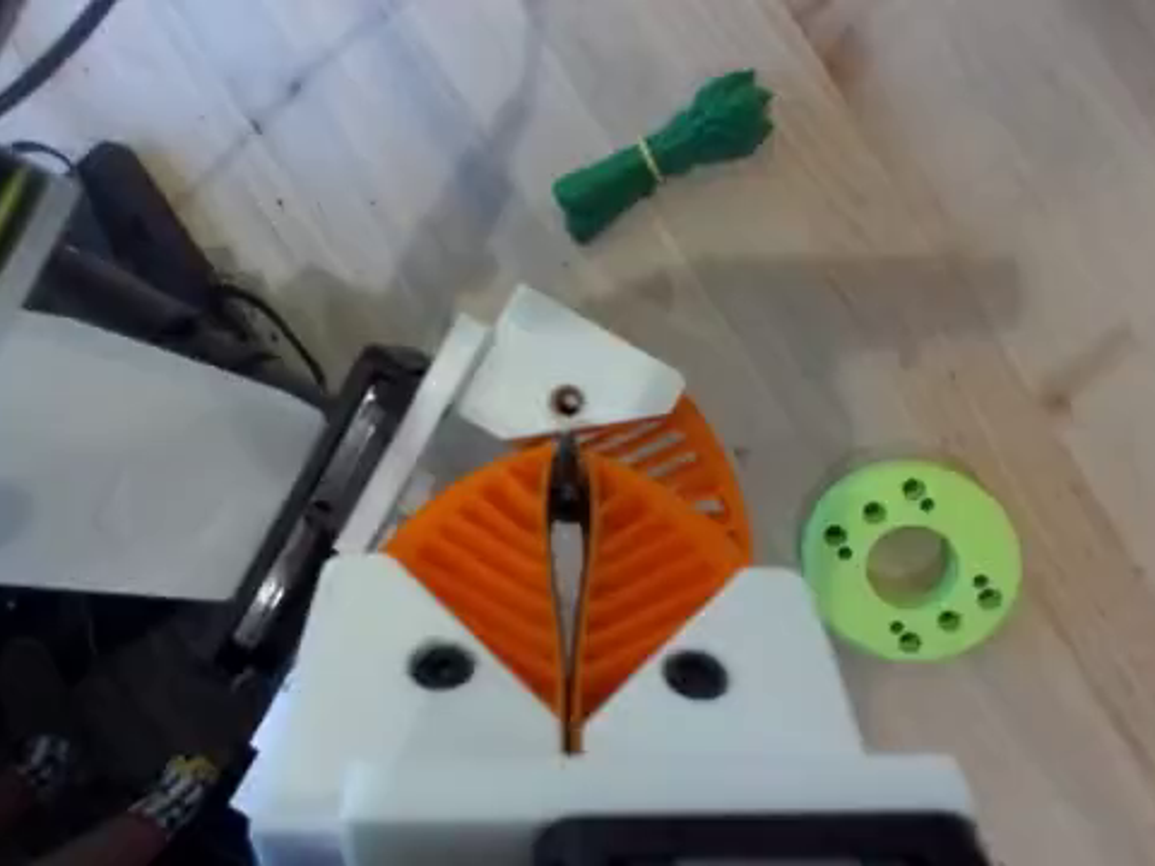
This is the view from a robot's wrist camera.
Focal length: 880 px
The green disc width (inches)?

3.5 inches

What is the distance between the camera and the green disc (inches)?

15.0 inches

